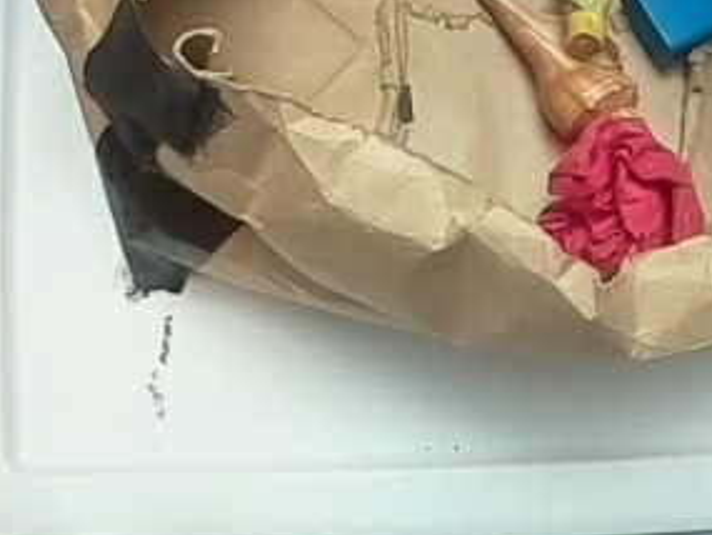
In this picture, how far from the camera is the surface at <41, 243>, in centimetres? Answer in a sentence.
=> Measured from the camera, the surface at <41, 243> is 30.9 centimetres away.
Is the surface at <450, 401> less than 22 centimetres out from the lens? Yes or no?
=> No.
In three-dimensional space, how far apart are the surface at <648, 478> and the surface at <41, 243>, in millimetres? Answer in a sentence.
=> In the real scene, the surface at <648, 478> and the surface at <41, 243> are separated by 234 millimetres, point to point.
